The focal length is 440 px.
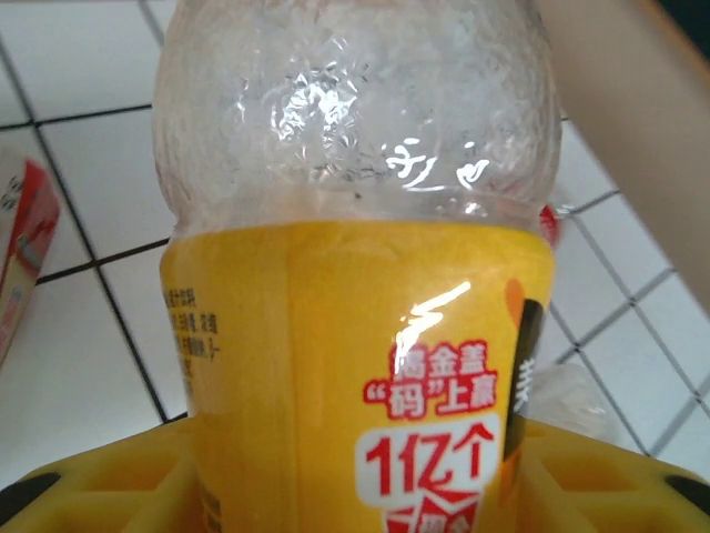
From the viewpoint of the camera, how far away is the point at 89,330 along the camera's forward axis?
23.4 cm

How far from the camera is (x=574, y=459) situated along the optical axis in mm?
70

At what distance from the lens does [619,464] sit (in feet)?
0.22

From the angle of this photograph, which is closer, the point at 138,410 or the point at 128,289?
the point at 138,410

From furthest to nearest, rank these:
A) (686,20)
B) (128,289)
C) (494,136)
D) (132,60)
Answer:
1. (686,20)
2. (132,60)
3. (128,289)
4. (494,136)

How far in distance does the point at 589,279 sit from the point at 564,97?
0.876 feet

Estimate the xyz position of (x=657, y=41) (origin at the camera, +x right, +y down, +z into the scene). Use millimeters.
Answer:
(320, -239, 457)

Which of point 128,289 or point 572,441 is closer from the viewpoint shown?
point 572,441

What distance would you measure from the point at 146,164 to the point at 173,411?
156mm

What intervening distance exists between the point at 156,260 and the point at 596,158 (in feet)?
1.69

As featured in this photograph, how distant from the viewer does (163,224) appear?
0.27 metres

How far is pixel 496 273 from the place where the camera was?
0.04 m

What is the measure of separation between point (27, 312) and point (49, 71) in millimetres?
163

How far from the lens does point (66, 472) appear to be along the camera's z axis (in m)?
0.07

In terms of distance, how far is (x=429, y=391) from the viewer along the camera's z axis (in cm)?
4.4

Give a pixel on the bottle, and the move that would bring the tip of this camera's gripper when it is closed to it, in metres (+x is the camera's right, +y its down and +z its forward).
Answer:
(355, 278), offset (-0.001, -0.033, -0.051)

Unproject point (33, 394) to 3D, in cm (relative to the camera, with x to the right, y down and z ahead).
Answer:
(-15.7, 6.2, 21.4)

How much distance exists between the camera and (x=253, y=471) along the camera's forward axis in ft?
0.15
